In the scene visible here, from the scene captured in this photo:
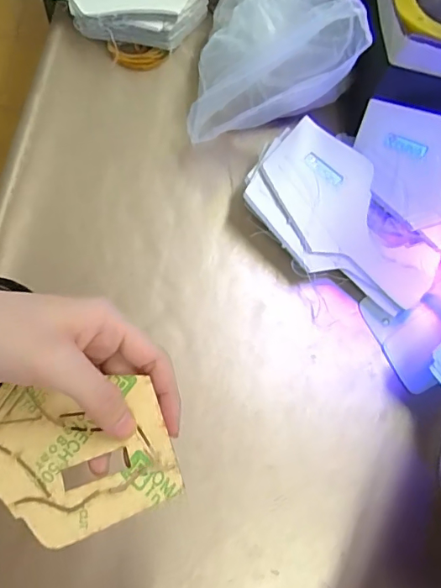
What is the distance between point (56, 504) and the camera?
0.244 meters

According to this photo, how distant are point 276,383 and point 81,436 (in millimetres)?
169

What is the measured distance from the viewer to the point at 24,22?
1187 mm

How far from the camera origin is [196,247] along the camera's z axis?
0.403 meters

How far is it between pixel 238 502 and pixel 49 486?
15.6 cm

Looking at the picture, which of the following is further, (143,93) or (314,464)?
(143,93)

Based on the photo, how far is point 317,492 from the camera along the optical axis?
1.171ft

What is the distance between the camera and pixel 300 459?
361 millimetres

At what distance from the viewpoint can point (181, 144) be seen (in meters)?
0.425

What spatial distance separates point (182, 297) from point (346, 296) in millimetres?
135

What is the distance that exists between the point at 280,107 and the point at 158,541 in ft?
1.120

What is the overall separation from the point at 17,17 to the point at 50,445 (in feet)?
4.157

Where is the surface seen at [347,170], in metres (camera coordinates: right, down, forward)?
(0.104, -0.101, 0.397)

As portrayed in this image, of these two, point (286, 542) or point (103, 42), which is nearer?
point (286, 542)

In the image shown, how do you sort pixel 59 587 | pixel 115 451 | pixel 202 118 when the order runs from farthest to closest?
pixel 202 118 > pixel 59 587 > pixel 115 451

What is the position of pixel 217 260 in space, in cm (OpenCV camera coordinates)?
(-0.3, -2.7, 40.0)

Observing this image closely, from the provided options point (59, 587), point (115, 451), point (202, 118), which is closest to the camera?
point (115, 451)

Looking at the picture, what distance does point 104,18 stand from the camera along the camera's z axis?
0.406 m

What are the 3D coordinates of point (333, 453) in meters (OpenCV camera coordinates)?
(0.084, 0.119, 0.364)

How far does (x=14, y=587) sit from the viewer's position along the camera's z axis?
327mm

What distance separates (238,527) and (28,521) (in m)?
0.163

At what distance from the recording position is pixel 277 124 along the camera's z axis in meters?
0.432

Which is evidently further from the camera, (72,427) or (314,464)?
(314,464)
